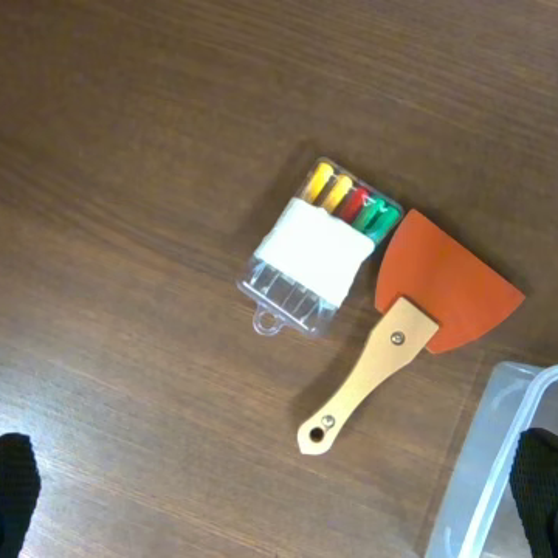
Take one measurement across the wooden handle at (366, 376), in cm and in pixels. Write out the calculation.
Actual size ~ 12.7 cm
Edge pixels: (305, 453), (419, 312)
Size in the image = sqrt((419 - 305)**2 + (453 - 312)**2) = 181 px
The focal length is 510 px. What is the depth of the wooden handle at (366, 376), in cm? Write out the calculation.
Depth = focal length * actual size / size in the image = 510 * 12.7 / 181 = 35.8 cm
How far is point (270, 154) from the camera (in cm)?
37.8
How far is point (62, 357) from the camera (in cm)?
39.0
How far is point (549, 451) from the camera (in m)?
0.084
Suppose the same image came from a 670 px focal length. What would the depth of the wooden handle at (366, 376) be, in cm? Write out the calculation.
Depth = focal length * actual size / size in the image = 670 * 12.7 / 181 = 47.0 cm
